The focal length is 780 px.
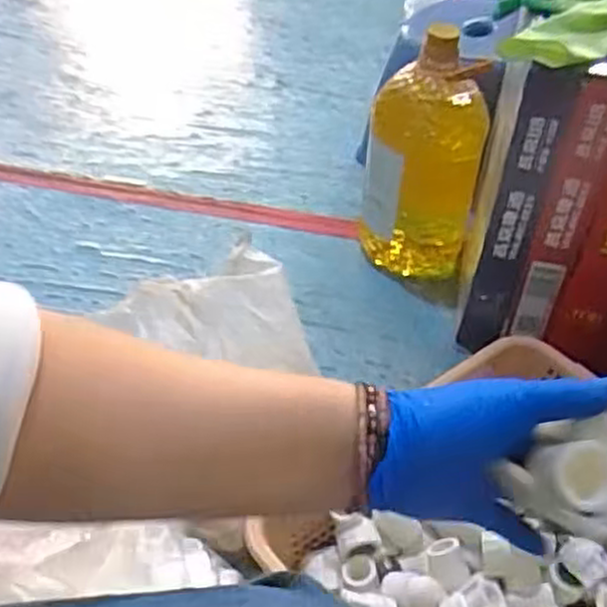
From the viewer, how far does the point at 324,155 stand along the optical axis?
141.4 cm

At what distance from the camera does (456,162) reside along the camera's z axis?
42.25 inches

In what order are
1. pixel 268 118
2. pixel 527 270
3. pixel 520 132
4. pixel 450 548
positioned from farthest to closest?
1. pixel 268 118
2. pixel 527 270
3. pixel 520 132
4. pixel 450 548

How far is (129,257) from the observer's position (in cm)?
122.5

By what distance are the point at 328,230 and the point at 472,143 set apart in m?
0.297

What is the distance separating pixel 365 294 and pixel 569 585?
0.544m

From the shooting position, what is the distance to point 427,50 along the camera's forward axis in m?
1.027

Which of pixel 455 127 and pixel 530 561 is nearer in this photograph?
pixel 530 561

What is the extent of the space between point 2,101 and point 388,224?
0.801 m

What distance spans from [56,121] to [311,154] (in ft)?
1.553

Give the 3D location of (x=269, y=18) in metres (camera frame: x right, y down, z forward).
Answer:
(-0.077, -0.660, 1.860)

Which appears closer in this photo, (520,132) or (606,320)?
(520,132)

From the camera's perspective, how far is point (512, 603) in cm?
74.0

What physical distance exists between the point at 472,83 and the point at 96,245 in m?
0.607

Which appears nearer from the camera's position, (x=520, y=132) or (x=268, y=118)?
(x=520, y=132)

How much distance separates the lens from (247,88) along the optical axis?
1.607 meters

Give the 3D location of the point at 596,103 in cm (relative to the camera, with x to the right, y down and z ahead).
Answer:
(31.3, -21.3, 83.7)

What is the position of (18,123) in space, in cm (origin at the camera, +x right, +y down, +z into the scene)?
(-51.7, -32.6, 146.0)

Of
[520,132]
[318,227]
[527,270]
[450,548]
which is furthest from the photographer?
[318,227]

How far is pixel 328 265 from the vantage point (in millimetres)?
1203

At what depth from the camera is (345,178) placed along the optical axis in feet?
4.533

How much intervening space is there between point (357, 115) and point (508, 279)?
2.103 ft

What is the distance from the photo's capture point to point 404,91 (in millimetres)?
1057
